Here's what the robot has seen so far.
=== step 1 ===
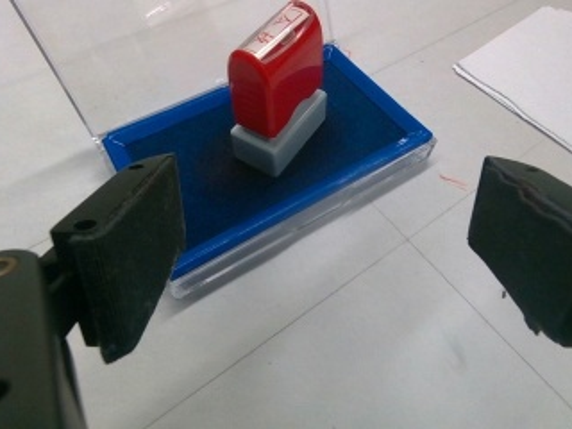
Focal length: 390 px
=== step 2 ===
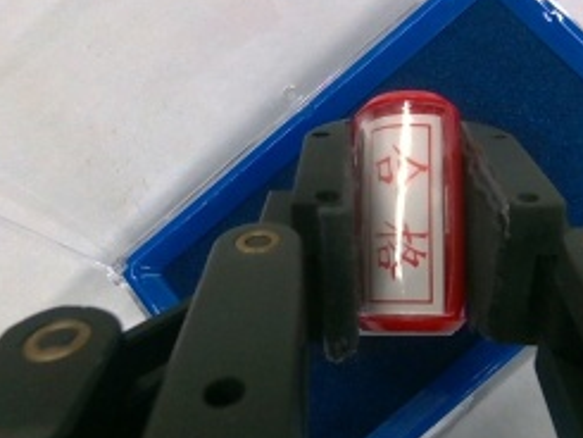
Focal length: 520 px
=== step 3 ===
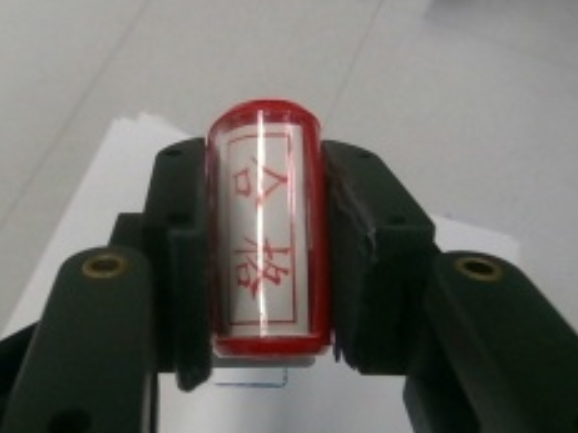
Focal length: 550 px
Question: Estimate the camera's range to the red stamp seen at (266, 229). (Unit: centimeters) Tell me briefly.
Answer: 10.0cm.

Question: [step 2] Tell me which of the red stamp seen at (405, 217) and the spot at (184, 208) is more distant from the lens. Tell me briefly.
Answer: Looks like the spot at (184, 208).

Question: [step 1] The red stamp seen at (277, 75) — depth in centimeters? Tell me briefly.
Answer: 14.1cm, roughly.

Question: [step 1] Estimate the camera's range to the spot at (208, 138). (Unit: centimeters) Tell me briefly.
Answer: Looks like 18.5cm.

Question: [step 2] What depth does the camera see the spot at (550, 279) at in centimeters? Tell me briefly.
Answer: The spot at (550, 279) sits about 7.8cm away.

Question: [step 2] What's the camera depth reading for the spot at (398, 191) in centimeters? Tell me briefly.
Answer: Somewhere near 9.9cm.

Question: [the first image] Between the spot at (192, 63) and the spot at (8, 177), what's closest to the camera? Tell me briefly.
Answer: That would be the spot at (8, 177).

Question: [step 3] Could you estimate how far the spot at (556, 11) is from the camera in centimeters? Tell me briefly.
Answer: The depth is 25.0cm.

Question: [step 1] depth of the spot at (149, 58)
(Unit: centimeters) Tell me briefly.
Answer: Looks like 23.9cm.

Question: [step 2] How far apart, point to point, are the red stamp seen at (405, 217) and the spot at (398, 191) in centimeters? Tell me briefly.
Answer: Around 0.5cm, point to point.

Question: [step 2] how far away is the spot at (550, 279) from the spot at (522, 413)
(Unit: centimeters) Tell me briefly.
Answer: It's about 6.5cm.

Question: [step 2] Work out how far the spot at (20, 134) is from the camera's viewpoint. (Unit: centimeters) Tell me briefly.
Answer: The camera is 18.4cm from the spot at (20, 134).

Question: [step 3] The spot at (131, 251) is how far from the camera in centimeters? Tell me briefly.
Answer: 8.0cm, roughly.

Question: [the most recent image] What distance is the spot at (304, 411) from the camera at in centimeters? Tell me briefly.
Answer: Roughly 16.7cm from the viewpoint.

